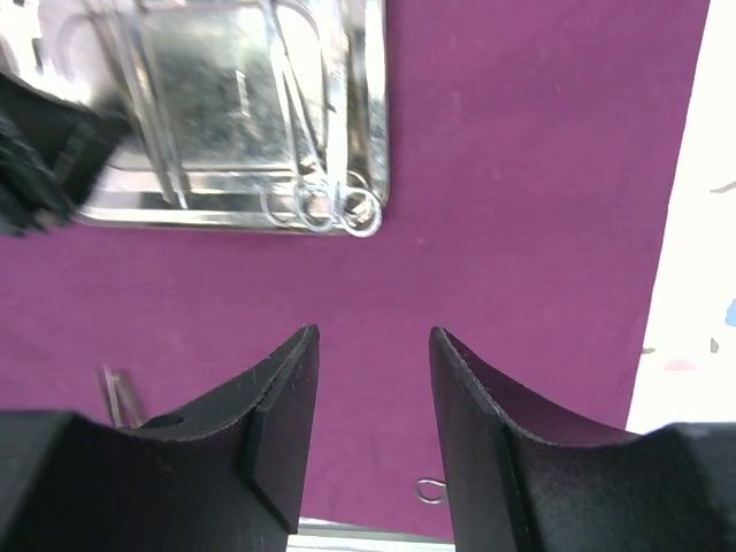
<question>Please tell me the depth of the surface at (x=646, y=342) as seen from the camera.
[A] 0.094 meters
[B] 0.162 meters
[C] 0.481 meters
[D] 0.279 meters</question>
<answer>D</answer>
<question>Determine whether the surface at (x=360, y=208) or the surface at (x=298, y=474) is closer to the camera.
[A] the surface at (x=360, y=208)
[B] the surface at (x=298, y=474)</question>
<answer>B</answer>
<question>Tell me how far into the scene the surface at (x=98, y=412) sits, measured from the camera.
[A] 0.422 meters
[B] 0.216 meters</question>
<answer>A</answer>
<question>how far is it the surface at (x=483, y=119) to the surface at (x=529, y=228)
[A] 0.111 meters
[B] 0.025 meters
[C] 0.068 meters
[D] 0.041 meters</question>
<answer>C</answer>
